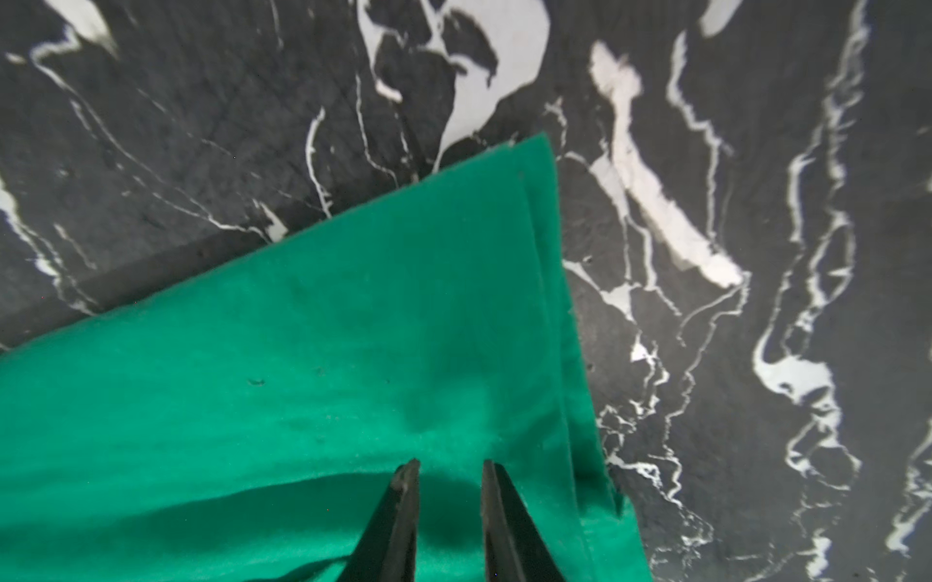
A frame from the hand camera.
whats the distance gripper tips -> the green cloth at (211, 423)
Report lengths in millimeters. 80 mm
